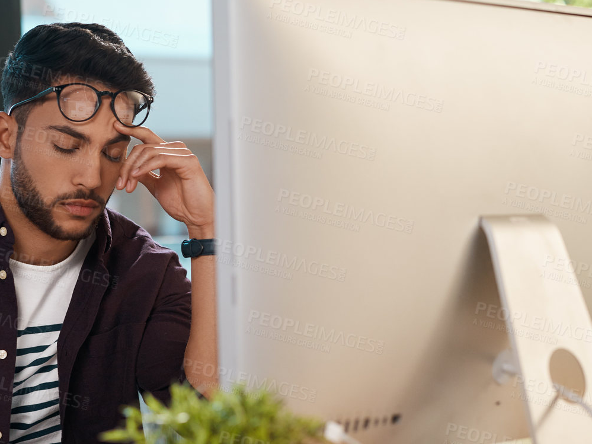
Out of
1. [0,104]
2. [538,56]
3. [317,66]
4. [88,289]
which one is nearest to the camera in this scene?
[317,66]

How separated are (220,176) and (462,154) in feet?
0.81

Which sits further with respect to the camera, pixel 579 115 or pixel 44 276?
pixel 44 276

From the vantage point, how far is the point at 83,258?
5.35 ft

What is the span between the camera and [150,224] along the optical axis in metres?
2.10

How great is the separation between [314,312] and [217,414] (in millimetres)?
130

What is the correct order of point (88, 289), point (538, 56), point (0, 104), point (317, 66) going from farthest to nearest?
point (0, 104) > point (88, 289) > point (538, 56) > point (317, 66)

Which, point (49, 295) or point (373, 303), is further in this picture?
point (49, 295)

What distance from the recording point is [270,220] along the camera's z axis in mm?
714

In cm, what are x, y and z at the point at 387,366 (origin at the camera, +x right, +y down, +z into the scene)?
(9, 14, 79)

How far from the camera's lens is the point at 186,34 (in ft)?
7.17

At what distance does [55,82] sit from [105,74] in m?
0.09

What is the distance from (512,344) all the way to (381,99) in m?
0.27

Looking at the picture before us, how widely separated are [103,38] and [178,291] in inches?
19.9

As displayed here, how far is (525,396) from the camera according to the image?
80 centimetres

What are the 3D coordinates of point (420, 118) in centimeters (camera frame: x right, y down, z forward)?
(12, -10, 79)

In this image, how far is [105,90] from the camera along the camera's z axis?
1510 mm

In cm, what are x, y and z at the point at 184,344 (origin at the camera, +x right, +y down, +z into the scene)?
(-21, 24, 161)

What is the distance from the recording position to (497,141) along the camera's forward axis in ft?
2.75

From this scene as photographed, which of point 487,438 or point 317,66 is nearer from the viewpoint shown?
point 317,66

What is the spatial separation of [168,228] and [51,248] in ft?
1.79

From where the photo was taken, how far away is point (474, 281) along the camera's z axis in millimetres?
833

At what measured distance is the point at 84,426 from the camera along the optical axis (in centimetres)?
149
